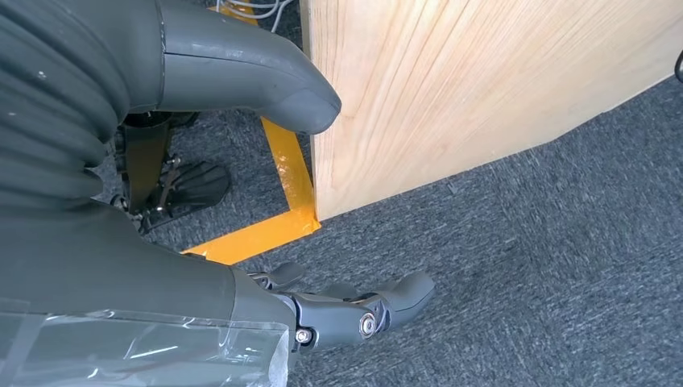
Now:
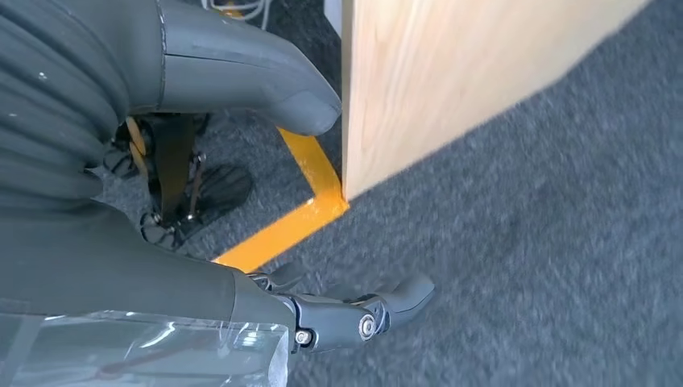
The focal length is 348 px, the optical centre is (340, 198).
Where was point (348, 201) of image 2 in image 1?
[320, 221]
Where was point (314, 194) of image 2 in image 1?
[288, 208]
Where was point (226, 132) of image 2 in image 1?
[215, 129]
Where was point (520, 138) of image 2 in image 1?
[501, 192]
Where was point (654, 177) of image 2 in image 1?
[620, 256]
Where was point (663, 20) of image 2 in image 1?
[662, 104]
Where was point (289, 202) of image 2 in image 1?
[262, 211]
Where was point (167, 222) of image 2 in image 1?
[136, 209]
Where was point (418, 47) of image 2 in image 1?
[388, 117]
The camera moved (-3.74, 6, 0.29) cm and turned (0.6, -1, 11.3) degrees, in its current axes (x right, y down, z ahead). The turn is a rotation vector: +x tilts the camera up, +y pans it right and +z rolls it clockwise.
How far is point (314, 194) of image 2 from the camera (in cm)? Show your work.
Match in image 1: (288, 208)
Lens distortion: small
Without the rotation = (288, 208) rotated by (-0.6, 1, -11.3) degrees = (297, 221)
Parallax in y = 221 − 194 = 27 px
Pixels from centre = 221 − 198 = 23 px
Depth = (focal length × move down − pixels from centre × move ahead) ÷ parallax = (348 × 6 − 23 × 0.29) ÷ 27 = (2088 − 6.67) ÷ 27 = 2081.33 ÷ 27 = 77.1 cm
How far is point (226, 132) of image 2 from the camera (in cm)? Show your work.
Match in image 1: (215, 129)
Lens distortion: small
Without the rotation = (215, 129) rotated by (-0.6, 1, -11.3) degrees = (211, 158)
Parallax in y = 158 − 132 = 26 px
Pixels from centre = 158 − 198 = -40 px
Depth = (focal length × move down − pixels from centre × move ahead) ÷ parallax = (348 × 6 − (-40) × 0.29) ÷ 26 = (2088 − (-11.6)) ÷ 26 = 2099.6 ÷ 26 = 80.8 cm
